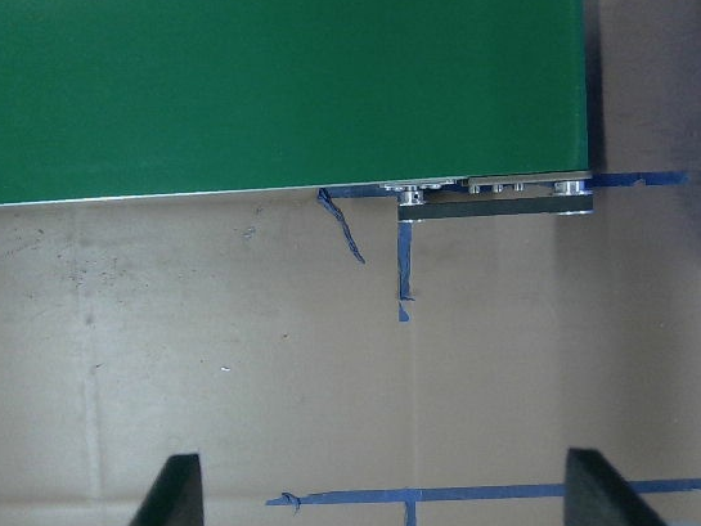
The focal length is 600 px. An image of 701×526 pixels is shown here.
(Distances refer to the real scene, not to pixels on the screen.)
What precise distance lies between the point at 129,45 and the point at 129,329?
0.21m

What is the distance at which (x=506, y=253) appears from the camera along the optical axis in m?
0.46

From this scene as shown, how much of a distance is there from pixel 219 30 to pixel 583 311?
1.096 feet

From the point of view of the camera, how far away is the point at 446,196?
0.40 metres

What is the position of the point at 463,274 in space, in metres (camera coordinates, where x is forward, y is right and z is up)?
(0.462, 0.087, -0.009)

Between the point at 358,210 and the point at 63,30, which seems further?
the point at 358,210

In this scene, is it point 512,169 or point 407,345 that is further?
point 407,345

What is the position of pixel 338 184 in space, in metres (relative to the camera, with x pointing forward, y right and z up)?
(0.383, -0.007, 0.050)

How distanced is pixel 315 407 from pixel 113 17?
12.27 inches

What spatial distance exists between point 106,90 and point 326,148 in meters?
0.15

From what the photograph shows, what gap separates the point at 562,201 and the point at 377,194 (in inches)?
5.33

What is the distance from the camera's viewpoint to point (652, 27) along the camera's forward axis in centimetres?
44.6

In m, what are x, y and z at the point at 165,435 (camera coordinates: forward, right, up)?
(0.471, -0.146, -0.136)

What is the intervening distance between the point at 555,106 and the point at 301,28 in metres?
0.17

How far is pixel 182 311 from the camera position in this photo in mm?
462

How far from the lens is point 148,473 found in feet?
1.55

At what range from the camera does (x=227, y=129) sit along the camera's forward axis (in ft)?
1.25

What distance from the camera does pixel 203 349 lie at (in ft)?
1.53

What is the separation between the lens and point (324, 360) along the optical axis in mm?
467

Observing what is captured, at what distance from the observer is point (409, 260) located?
1.511ft

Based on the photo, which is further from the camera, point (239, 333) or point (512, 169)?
point (239, 333)
